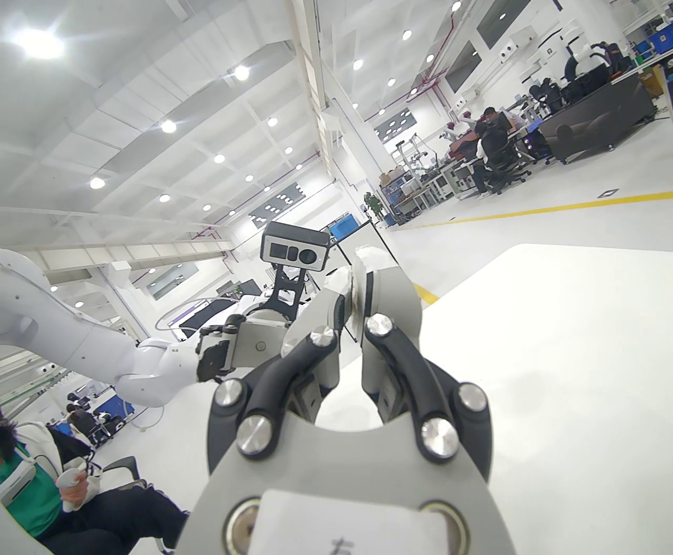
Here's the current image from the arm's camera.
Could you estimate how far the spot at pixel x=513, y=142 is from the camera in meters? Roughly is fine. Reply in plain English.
4.0 metres from the camera.
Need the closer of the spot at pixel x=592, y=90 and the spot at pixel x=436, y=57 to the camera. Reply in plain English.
Should be the spot at pixel x=592, y=90.
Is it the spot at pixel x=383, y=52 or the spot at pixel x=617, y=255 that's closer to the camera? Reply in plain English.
The spot at pixel x=617, y=255 is closer.
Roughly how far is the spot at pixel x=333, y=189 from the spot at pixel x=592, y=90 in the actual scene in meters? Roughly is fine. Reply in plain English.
Best guess: 4.8 metres.
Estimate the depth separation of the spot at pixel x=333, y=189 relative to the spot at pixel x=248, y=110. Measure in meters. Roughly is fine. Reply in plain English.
Around 2.2 metres deeper.
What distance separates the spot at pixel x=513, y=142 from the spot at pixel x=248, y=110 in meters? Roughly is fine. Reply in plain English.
Close to 4.5 metres.
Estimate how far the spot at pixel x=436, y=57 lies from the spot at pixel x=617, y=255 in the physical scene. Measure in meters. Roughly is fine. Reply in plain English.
Just about 7.8 metres.
